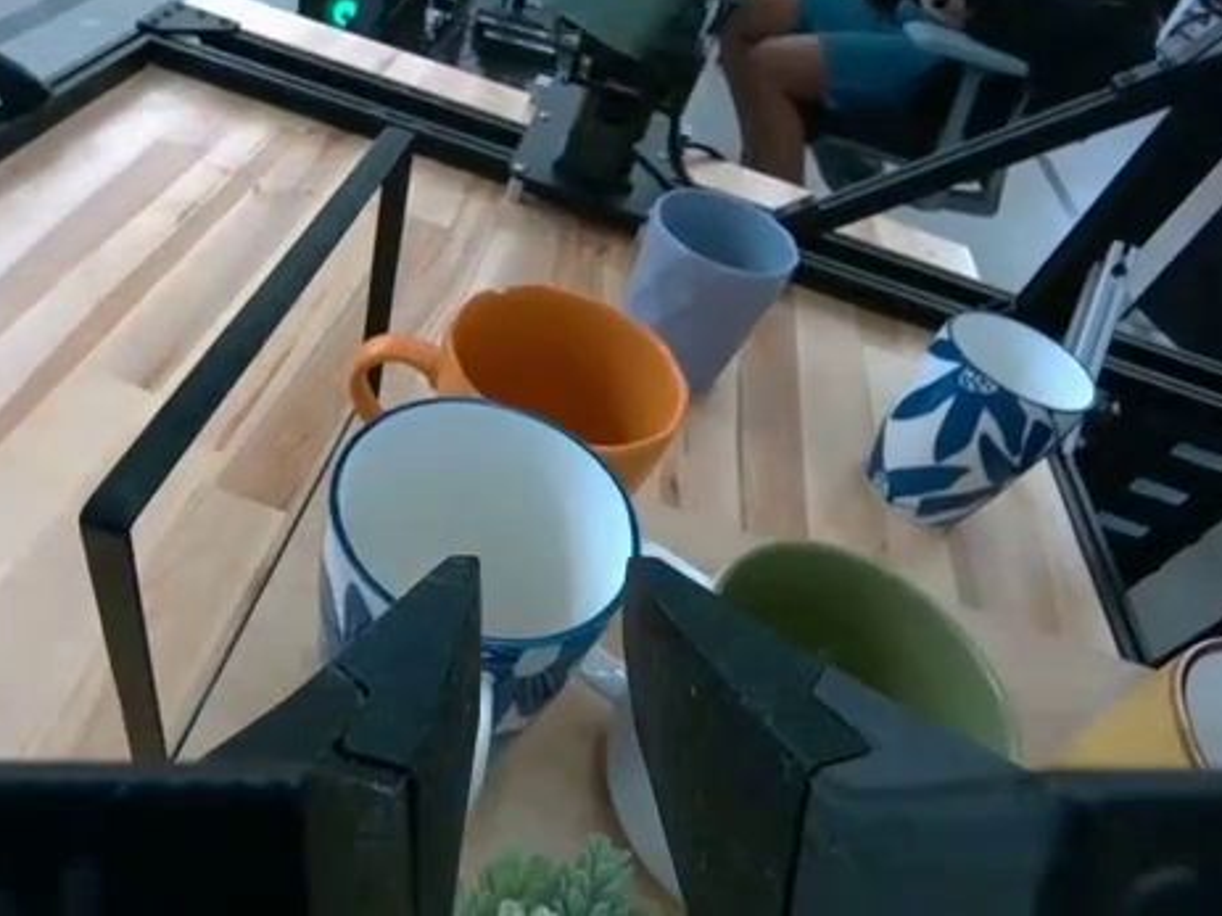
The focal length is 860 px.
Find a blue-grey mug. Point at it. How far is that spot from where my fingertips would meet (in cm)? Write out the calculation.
Where the fingertips would meet: pixel (565, 598), depth: about 11.0 cm
Blue-grey mug: pixel (729, 278), depth: about 46.9 cm
Ahead = object depth - fingertip depth = 46.9 - 11.0 = 35.9 cm
Right of the fingertips: about 12.4 cm
Down from the fingertips: about -11.3 cm
Total distance = sqrt(ahead^2 + right^2 + down^2) = sqrt(35.9^2 + 12.4^2 + (-11.3)^2) = 39.6 cm
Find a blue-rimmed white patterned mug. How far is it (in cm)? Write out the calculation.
Pixel: (988, 413)
Edge pixels: (886, 501), (1049, 339)
Size in the image = sqrt((1049 - 886)^2 + (501 - 339)^2) = 230 px
Real size: about 12.4 cm
Distance = focal length * real size / size in the image = 860 * 12.4 / 230 = 46.4 cm
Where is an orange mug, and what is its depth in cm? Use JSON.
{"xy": [547, 349], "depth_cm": 33.9}
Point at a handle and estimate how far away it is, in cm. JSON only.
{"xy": [402, 349], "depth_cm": 30.4}
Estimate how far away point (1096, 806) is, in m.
0.04
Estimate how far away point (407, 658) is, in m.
0.07
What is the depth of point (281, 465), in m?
0.42
